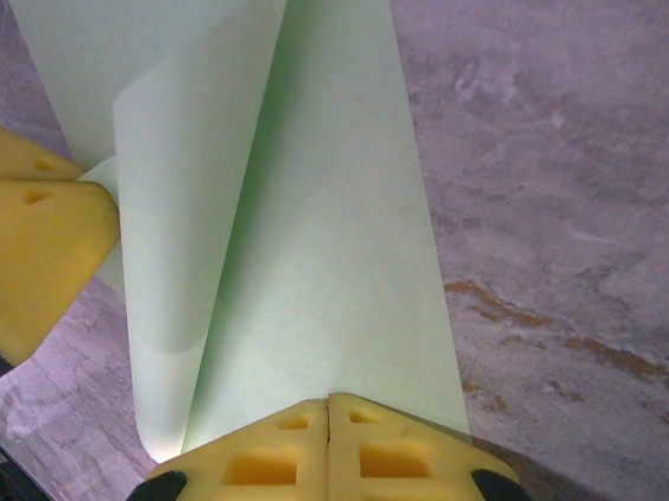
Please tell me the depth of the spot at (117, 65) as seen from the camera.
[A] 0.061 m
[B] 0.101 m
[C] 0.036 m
[B] 0.101 m
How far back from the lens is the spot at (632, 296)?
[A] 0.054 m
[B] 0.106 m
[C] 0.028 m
[A] 0.054 m
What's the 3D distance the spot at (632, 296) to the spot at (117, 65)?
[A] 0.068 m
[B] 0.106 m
[B] 0.106 m
